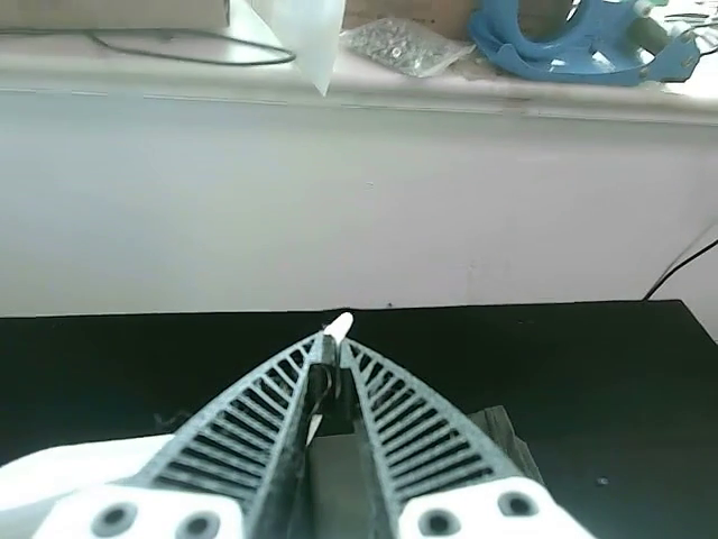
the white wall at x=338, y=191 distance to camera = 45 centimeters.
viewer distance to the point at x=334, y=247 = 49 centimeters.
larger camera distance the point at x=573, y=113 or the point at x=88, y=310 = The point at x=88, y=310.
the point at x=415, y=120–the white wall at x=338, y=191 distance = 9 centimeters.
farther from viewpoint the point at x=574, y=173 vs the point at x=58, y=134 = The point at x=574, y=173.
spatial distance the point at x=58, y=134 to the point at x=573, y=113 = 40 centimeters.
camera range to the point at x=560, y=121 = 43 centimeters.
